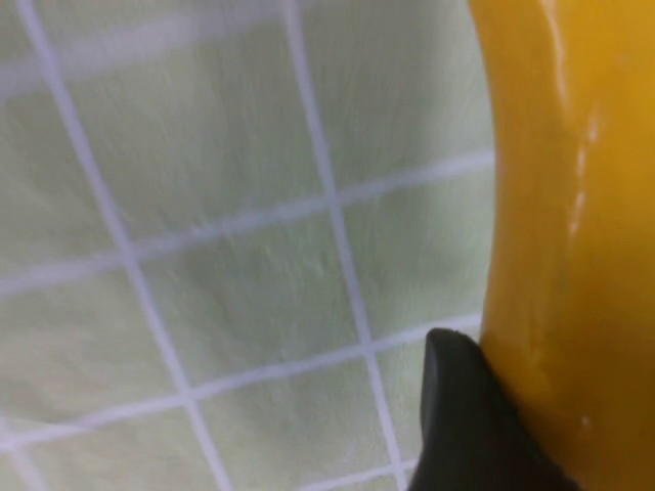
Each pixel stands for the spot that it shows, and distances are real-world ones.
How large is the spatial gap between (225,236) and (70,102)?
0.147 ft

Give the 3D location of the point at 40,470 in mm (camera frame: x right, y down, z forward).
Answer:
(-79, 59, 175)

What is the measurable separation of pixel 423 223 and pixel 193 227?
0.183 feet

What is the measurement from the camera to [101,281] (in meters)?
0.15

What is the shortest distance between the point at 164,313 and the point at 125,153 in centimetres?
4.2

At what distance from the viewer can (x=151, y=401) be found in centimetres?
16.9

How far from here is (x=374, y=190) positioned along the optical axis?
0.15 metres

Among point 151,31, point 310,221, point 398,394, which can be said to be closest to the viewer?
point 151,31

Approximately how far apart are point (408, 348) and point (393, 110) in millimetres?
64

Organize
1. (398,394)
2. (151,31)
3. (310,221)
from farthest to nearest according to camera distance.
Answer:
(398,394) > (310,221) > (151,31)

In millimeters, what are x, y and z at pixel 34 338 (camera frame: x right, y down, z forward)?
(-73, 20, 159)

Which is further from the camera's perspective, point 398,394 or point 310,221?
point 398,394

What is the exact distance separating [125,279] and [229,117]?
49 millimetres

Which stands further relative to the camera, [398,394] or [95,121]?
[398,394]

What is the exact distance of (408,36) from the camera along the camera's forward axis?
13.3 cm

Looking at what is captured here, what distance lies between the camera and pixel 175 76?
0.13 meters

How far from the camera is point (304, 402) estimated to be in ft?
0.56

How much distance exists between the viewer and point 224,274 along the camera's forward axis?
0.509 feet

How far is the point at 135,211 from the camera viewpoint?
147 mm

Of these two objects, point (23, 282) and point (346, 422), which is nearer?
point (23, 282)

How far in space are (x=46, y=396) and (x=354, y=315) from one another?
0.08 metres

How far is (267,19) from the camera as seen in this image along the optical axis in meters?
0.13

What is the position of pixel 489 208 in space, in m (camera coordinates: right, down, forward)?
(0.041, -0.013, 0.152)
